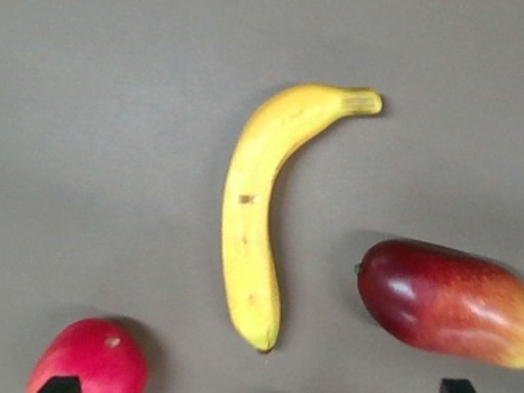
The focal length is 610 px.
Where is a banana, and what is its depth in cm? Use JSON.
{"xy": [301, 111], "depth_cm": 39.5}
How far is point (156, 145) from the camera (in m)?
0.440
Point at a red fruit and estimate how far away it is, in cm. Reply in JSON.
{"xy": [446, 300], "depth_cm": 35.9}
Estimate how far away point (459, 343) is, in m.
0.366
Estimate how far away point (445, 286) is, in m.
0.361
